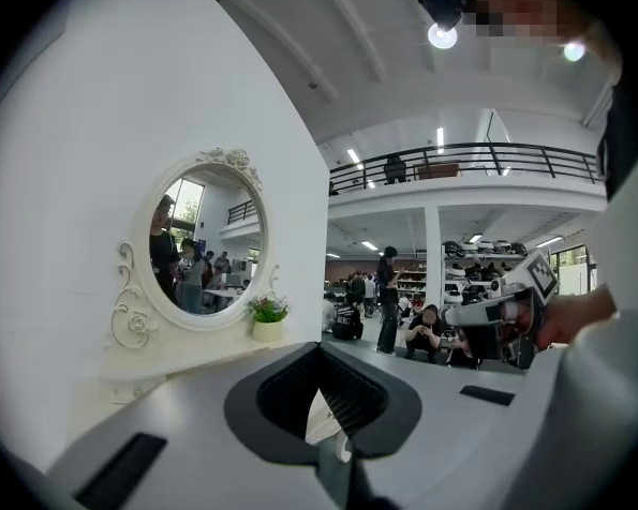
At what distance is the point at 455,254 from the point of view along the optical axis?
207.9cm

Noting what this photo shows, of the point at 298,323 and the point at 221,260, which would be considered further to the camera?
the point at 298,323

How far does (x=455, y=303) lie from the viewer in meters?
1.997

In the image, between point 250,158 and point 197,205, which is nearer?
point 197,205

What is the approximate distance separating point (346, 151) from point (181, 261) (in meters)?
5.658

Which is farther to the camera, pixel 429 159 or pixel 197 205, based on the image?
pixel 429 159

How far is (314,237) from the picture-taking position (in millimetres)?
1107

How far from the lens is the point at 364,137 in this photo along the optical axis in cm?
416.0

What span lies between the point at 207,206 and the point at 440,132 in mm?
5984

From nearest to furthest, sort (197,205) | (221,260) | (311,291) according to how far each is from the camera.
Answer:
(197,205), (221,260), (311,291)

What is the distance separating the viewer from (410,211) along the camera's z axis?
8.890ft

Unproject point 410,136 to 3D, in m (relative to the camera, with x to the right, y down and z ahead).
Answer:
(2.647, -3.530, 3.808)

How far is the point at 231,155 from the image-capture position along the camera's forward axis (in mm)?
536

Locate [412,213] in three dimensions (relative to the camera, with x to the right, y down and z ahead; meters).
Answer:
(1.786, -0.811, 2.817)

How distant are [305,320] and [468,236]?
198.42 inches

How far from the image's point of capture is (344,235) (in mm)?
4341

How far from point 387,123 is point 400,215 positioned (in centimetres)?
290.5

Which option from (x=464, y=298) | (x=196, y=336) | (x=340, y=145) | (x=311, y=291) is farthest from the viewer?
(x=340, y=145)

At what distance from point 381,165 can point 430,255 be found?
2.337 meters

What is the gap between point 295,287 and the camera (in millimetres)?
901

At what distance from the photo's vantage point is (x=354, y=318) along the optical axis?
2.689m

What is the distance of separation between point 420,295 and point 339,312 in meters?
3.507

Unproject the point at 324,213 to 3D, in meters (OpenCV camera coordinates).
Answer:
(0.041, -0.324, 1.245)
